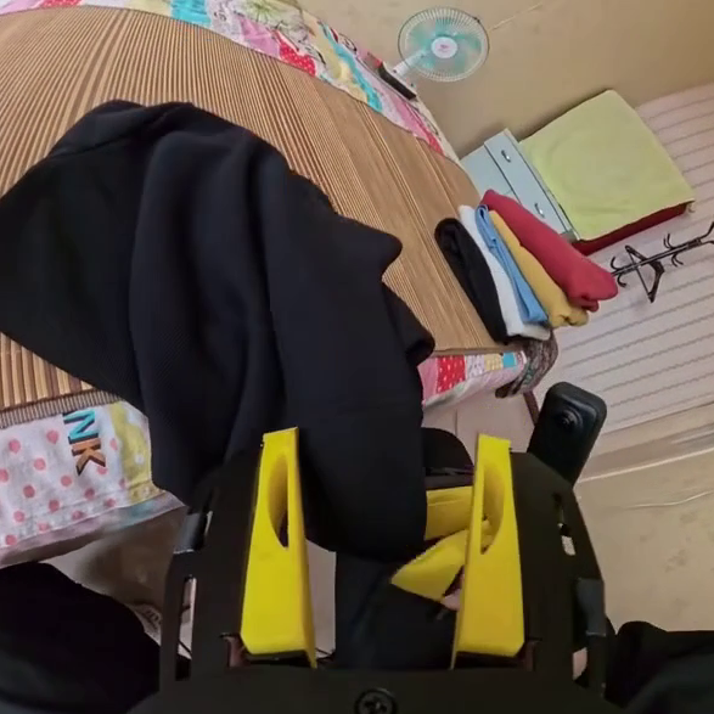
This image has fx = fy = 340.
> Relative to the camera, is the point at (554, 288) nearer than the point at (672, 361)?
Yes.
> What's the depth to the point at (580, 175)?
About 6.8 ft.
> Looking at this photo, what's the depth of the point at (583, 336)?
About 8.0 ft.
